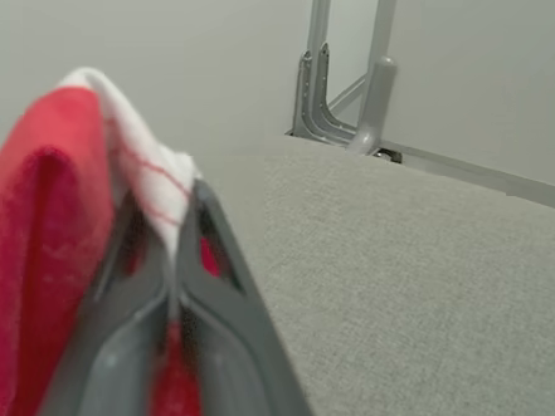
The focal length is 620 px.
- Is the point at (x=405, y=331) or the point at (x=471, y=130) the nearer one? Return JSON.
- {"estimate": "point at (x=405, y=331)"}
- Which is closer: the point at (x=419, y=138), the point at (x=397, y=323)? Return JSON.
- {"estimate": "point at (x=397, y=323)"}
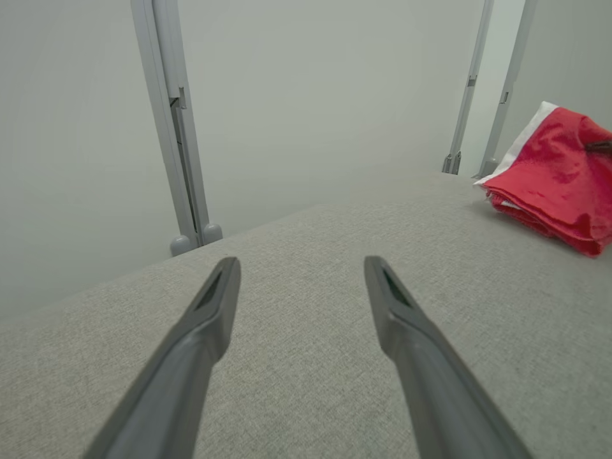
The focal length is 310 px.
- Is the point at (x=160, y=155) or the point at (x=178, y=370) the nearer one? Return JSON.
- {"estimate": "point at (x=178, y=370)"}
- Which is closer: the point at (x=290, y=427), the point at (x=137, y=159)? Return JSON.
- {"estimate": "point at (x=290, y=427)"}
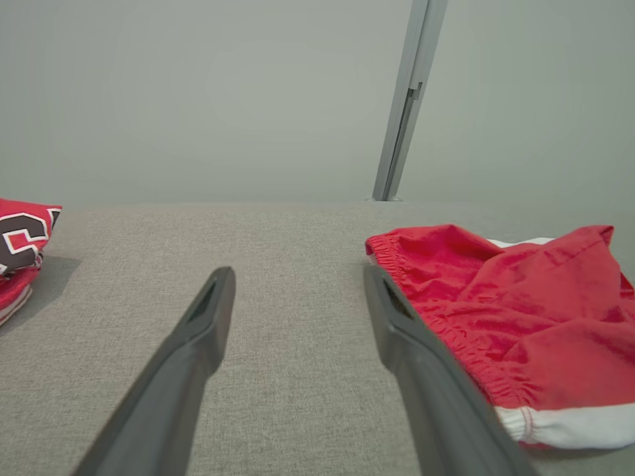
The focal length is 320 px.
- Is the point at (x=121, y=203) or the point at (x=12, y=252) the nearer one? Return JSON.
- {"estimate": "point at (x=12, y=252)"}
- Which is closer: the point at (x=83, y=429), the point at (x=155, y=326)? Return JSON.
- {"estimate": "point at (x=83, y=429)"}
